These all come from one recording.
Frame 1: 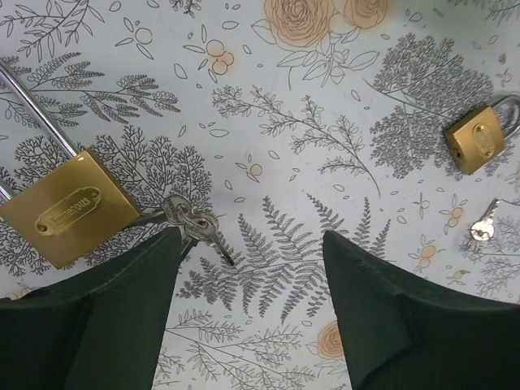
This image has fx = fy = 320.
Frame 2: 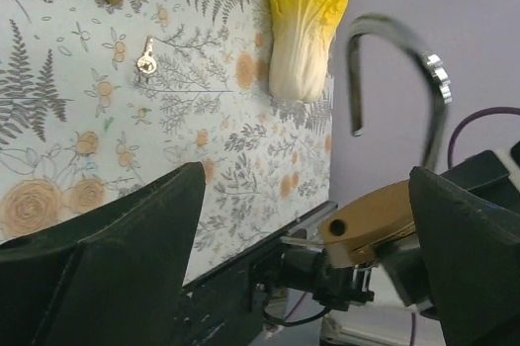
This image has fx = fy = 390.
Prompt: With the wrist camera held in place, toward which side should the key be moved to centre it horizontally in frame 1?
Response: Left.

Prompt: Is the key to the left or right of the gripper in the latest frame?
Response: Left.

